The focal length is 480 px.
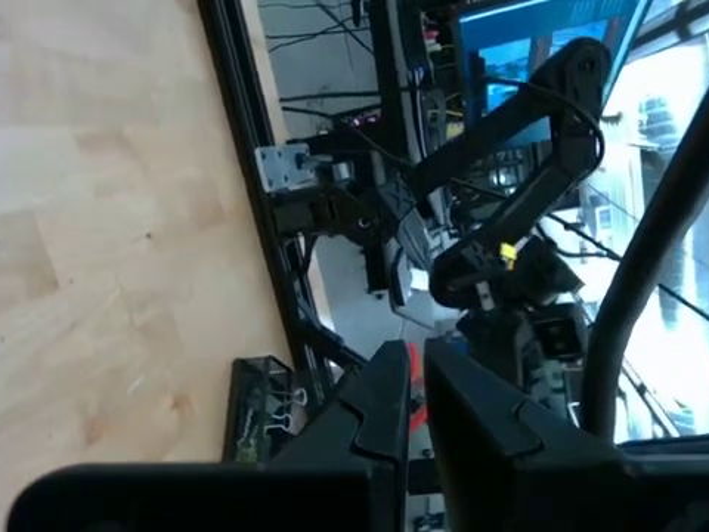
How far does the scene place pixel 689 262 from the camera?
12.559ft

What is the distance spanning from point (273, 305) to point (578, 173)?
36.4 cm

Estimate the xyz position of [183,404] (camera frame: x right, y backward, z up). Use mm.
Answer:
(-134, -377, -108)

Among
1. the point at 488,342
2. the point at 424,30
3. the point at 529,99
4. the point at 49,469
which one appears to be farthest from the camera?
the point at 424,30

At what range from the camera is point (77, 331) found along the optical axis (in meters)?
0.292

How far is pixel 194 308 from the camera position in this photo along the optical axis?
1.354ft

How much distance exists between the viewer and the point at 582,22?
104.2 cm

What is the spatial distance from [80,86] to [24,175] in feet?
0.285

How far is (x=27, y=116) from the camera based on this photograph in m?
0.282

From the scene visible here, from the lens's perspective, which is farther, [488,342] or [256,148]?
[256,148]

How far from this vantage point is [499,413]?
69mm

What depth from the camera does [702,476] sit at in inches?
1.34

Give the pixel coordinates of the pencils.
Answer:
(415, 407)

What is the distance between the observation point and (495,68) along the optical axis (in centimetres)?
118.0

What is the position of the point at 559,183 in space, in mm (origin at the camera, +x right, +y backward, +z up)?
(214, -493, 86)

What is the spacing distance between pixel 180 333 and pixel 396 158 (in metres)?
0.736

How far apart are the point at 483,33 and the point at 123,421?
1.062 m

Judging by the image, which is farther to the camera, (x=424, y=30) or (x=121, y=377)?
(x=424, y=30)
